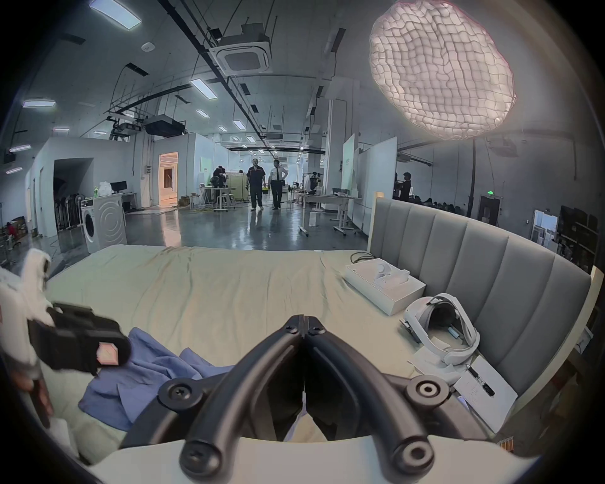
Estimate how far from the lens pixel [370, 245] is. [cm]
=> Close to 109.4 cm.
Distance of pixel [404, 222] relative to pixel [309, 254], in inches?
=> Close to 21.3 in.
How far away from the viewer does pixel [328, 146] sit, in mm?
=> It's 5441 mm away.
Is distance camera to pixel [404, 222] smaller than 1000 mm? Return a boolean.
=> true
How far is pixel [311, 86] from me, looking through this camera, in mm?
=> About 4836 mm from the camera.
